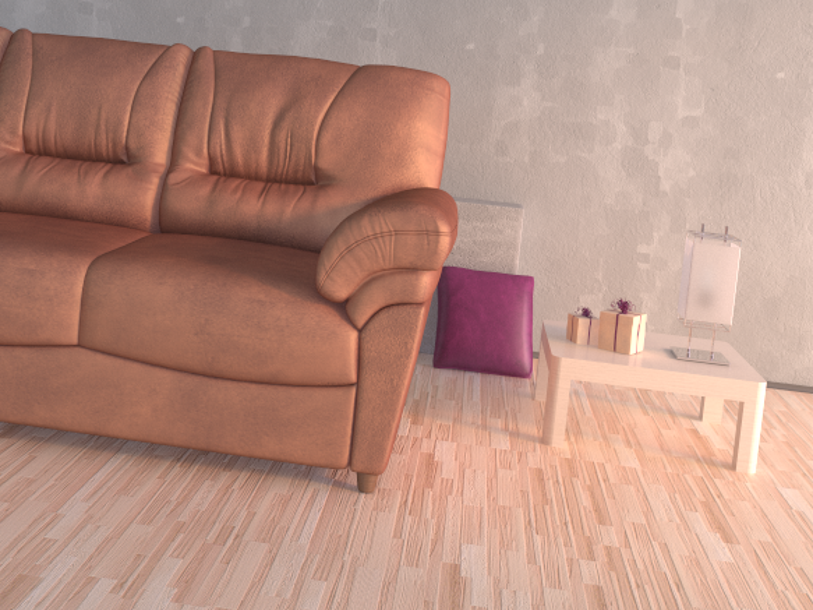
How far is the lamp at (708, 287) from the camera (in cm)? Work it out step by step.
Edge pixels: (725, 228), (710, 362)
Actual span ~ 37.3 cm
Apparent span = sqrt((725 - 710)**2 + (362 - 228)**2) = 135 px
Focal length ~ 1240 px
Distance = focal length * actual span / apparent span = 1240 * 37.3 / 135 = 342.6 cm
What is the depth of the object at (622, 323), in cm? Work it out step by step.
Edge pixels: (624, 299), (624, 354)
Actual span ~ 15.2 cm
Apparent span = 354 - 299 = 55 px
Distance = focal length * actual span / apparent span = 1240 * 15.2 / 55 = 342.7 cm
